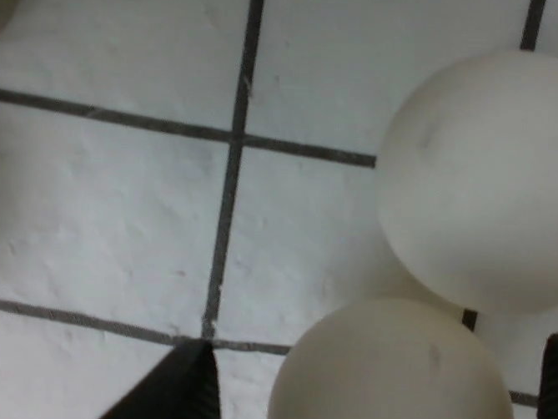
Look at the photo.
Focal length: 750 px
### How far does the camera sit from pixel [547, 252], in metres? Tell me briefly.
Pixel [547, 252] is at a depth of 0.102 m.

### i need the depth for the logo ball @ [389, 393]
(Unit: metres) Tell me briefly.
In this image, the depth of the logo ball @ [389, 393] is roughly 0.109 m.

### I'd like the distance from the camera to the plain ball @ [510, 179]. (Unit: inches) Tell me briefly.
The depth of the plain ball @ [510, 179] is 3.9 in.

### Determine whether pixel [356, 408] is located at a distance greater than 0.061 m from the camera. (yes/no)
yes

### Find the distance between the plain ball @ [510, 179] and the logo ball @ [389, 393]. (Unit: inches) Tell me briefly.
The logo ball @ [389, 393] lies at a distance from the plain ball @ [510, 179] of about 1.4 in.

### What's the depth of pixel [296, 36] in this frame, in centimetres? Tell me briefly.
Pixel [296, 36] is at a depth of 13.5 cm.

